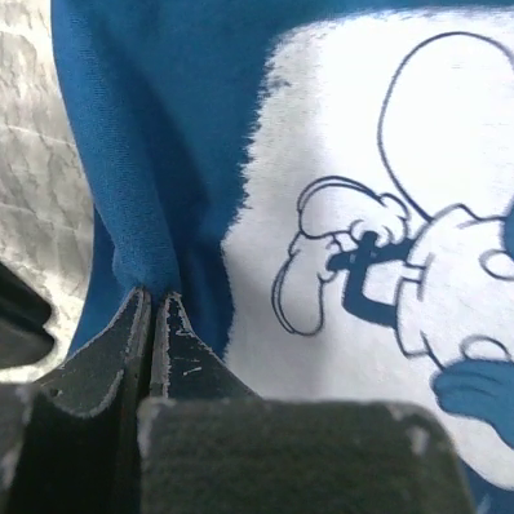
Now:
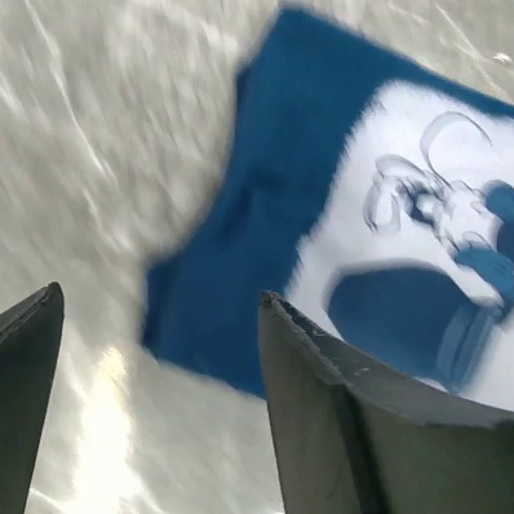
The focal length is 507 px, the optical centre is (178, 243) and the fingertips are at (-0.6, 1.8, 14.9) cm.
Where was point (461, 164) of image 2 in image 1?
[462, 155]
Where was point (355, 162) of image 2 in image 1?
[266, 214]
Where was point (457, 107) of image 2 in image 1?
[444, 23]
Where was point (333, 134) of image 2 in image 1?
[224, 168]
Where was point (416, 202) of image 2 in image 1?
[364, 282]
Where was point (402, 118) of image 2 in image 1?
[339, 88]
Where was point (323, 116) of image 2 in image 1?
[202, 135]
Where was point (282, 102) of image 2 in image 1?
[119, 132]
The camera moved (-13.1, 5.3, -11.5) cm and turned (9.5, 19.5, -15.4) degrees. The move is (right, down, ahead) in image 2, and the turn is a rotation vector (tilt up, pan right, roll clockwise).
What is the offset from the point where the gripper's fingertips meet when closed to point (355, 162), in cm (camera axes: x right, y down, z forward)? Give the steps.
Match in image 1: (266, 214)
Lens distortion: small
With the camera's turn undone = (266, 214) rotated by (-9.5, -19.5, 15.4) degrees = (87, 299)
Shift in x = 87 - 355 = -268 px
Pixels from centre = 87 - 178 = -91 px
Depth = (focal length × move right - pixels from centre × move ahead) / shift = (507 × (-13.1) - (-91) × (-11.5)) / (-268) = (-6641.7 - 1046.5) / (-268) = -7688.2 / (-268) = 28.7 cm
Right of the camera = (x - centre x) × depth / focal length = (355 - 178) × 28.7 / 507 = 10.0 cm
Down from the camera = (y - centre y) × depth / focal length = (162 - 243) × 28.7 / 507 = -4.6 cm
From the fingertips = (right, down, depth) - fingertips = (10.0, -4.6, 28.7) - (-0.6, 1.8, 14.9) = (10.6, -6.4, 13.8) cm
Would the fingertips close on that exact spot? no
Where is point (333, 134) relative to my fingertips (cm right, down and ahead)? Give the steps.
Match in image 1: (224, 168)
Lens distortion: small
With the camera's turn undone = (224, 168) rotated by (-9.5, -19.5, 15.4) degrees = (58, 243)
Shift in x = 58 - 333 = -275 px
Pixels from centre = 58 - 178 = -120 px
Depth = (focal length × move right - pixels from centre × move ahead) / shift = (507 × (-13.1) - (-120) × (-11.5)) / (-275) = (-6641.7 - 1380) / (-275) = -8021.7 / (-275) = 29.2 cm
Right of the camera = (x - centre x) × depth / focal length = (333 - 178) × 29.2 / 507 = 8.9 cm
Down from the camera = (y - centre y) × depth / focal length = (134 - 243) × 29.2 / 507 = -6.3 cm
From the fingertips = (right, down, depth) - fingertips = (8.9, -6.3, 29.2) - (-0.6, 1.8, 14.9) = (9.5, -8.1, 14.3) cm
Would the fingertips close on that exact spot? no
